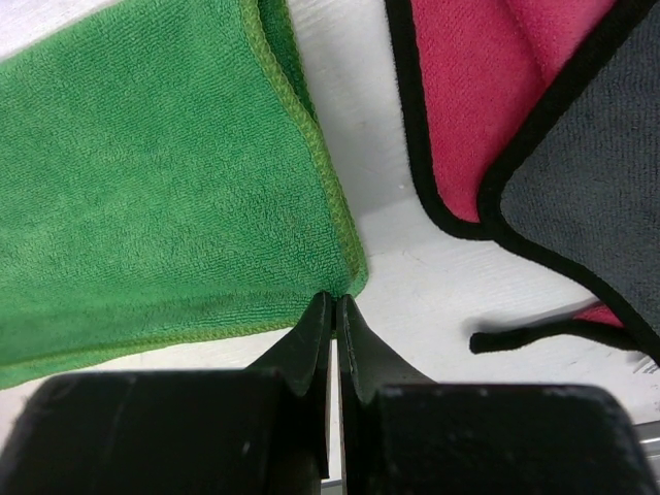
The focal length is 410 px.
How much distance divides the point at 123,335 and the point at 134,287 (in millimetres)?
36

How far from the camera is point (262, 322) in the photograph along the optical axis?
0.20 meters

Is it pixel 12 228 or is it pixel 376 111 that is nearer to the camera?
pixel 376 111

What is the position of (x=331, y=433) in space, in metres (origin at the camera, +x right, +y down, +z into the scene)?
(-0.002, 0.049, 0.109)

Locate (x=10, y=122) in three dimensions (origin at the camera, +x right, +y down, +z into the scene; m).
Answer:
(-0.136, -0.055, 0.167)

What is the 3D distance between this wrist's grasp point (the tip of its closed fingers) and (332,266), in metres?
0.04

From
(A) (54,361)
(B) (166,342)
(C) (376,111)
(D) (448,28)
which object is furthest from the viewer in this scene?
(A) (54,361)

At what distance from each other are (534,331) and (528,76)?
0.13m

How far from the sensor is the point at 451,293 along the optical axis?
0.671 feet

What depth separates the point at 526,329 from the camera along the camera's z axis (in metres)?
0.21

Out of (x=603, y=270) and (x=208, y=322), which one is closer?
(x=603, y=270)

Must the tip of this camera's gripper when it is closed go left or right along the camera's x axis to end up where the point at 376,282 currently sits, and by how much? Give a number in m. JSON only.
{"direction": "right", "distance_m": 0.021}

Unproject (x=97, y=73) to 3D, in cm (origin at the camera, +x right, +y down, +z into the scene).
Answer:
(-9.2, -6.9, 15.4)

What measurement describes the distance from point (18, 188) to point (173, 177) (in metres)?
0.08

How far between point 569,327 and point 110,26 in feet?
0.79

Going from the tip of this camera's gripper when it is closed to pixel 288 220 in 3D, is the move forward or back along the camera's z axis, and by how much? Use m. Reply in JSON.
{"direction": "forward", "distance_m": 0.029}

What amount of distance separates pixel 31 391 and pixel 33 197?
0.524ft

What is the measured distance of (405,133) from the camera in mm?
162

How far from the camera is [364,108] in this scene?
161 millimetres

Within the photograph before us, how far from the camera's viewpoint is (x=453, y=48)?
0.14m

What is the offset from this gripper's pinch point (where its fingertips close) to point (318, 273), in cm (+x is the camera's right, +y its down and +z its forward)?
(-0.8, -0.9, 3.7)

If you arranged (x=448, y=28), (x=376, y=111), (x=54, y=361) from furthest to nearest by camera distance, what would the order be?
(x=54, y=361) > (x=376, y=111) > (x=448, y=28)

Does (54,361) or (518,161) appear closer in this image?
(518,161)

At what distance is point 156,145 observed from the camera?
17.0 cm

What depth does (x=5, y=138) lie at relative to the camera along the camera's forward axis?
0.562 ft

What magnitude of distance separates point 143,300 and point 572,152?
21.3 centimetres

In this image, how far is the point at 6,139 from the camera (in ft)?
0.56
